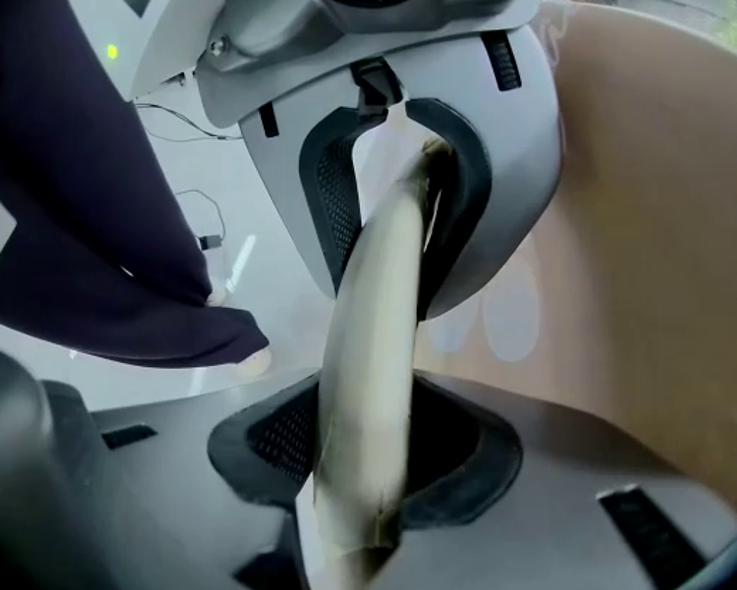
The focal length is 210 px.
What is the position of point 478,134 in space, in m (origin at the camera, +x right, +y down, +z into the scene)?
(0.038, -0.053, 0.055)

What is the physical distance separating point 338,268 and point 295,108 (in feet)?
0.261

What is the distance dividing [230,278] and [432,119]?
828 millimetres

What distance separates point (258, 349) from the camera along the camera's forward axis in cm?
62.9

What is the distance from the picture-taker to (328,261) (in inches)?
4.53

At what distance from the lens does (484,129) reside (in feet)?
0.176

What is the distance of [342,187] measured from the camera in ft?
0.326

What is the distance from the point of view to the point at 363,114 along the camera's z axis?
0.065 meters

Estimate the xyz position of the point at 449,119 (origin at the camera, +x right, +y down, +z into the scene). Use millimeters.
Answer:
(28, -58, 55)

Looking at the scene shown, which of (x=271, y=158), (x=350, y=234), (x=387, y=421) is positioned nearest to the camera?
(x=387, y=421)

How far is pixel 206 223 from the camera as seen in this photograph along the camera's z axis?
30.14 inches

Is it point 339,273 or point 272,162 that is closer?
point 272,162

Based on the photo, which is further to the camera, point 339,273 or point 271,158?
point 339,273

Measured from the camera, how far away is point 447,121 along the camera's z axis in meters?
0.056

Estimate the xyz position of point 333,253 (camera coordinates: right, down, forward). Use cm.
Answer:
(-1.9, -2.2, 11.1)

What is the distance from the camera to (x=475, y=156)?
0.063 metres

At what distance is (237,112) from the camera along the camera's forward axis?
0.204 ft

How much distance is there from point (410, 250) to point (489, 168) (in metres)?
0.044

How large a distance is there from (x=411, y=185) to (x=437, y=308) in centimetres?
6.7

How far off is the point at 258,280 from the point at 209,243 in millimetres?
302

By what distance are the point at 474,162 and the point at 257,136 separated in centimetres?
9.3

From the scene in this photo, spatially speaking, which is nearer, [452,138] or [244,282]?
[452,138]

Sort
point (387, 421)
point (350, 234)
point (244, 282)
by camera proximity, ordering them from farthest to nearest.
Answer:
point (244, 282) → point (350, 234) → point (387, 421)
